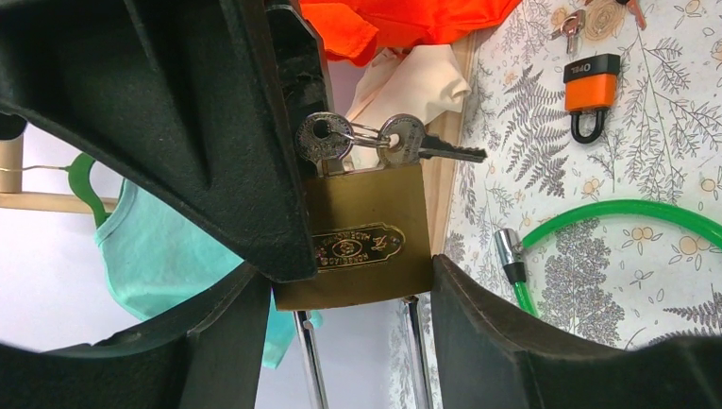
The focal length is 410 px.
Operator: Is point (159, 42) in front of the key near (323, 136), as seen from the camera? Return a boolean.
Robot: True
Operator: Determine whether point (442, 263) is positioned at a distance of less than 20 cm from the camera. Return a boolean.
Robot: True
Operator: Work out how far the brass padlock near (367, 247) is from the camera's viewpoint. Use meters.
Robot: 0.134 m
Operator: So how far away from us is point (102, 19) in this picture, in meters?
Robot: 0.093 m
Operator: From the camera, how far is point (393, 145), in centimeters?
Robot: 13.0 cm
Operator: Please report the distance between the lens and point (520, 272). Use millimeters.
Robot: 416 mm
